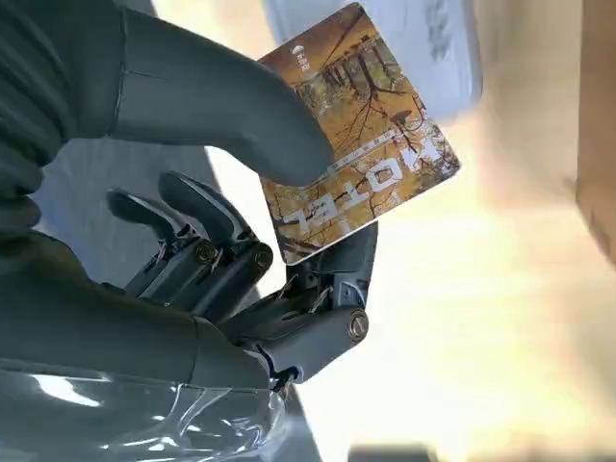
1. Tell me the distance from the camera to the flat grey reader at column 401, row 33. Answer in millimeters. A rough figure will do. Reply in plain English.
It's about 196 millimeters away.
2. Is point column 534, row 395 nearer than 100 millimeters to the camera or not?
No.
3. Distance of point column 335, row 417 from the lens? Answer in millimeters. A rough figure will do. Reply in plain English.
It's about 358 millimeters away.
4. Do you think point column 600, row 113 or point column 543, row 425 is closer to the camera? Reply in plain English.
Point column 600, row 113 sits closer.
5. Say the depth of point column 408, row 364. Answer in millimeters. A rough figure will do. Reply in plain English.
It's about 309 millimeters away.
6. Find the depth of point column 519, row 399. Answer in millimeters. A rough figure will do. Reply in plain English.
Maybe 300 millimeters.
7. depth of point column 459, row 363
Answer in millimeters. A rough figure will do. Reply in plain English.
I'd say 297 millimeters.
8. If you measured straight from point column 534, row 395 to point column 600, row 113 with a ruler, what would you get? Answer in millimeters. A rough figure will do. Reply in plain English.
About 213 millimeters, straight-line.
